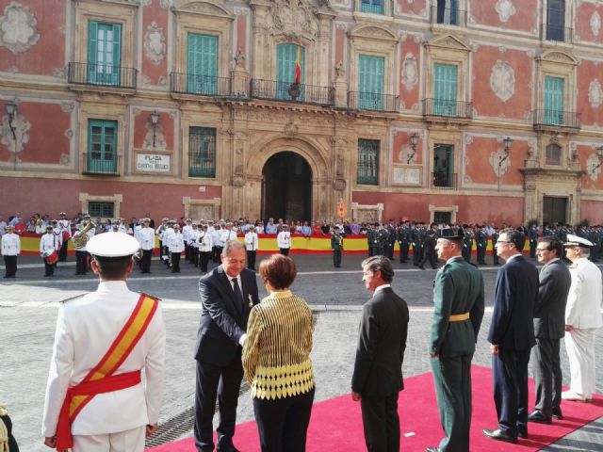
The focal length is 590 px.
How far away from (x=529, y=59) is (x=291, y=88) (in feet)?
47.0

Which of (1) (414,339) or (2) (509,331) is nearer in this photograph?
(2) (509,331)

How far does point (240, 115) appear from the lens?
2666cm

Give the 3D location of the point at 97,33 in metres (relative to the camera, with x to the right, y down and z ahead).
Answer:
(-8.67, -8.19, 25.06)

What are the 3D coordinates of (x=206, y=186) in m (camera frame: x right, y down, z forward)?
(-4.23, -1.75, 26.33)

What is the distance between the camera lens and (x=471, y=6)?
103 ft

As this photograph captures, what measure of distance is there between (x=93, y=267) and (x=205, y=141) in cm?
2354

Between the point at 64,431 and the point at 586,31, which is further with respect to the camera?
the point at 586,31

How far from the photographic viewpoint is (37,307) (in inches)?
478

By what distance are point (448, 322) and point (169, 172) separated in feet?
72.2

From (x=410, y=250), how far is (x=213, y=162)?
1035 cm

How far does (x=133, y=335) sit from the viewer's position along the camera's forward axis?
3572 millimetres

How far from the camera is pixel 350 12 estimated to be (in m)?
28.7

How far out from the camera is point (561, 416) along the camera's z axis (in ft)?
21.3

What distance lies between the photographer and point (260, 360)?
420 centimetres

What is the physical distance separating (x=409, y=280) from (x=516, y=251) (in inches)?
495

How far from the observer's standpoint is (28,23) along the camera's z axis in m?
23.9

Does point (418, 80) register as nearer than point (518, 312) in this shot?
No

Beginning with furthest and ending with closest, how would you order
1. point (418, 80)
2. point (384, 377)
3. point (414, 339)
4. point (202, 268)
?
point (418, 80)
point (202, 268)
point (414, 339)
point (384, 377)

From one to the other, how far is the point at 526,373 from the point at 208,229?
48.9ft

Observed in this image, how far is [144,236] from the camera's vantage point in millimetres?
19156

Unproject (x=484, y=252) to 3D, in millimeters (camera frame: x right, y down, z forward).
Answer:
(7998, 1172, 25734)

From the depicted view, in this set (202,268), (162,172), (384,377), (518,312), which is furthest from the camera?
(162,172)
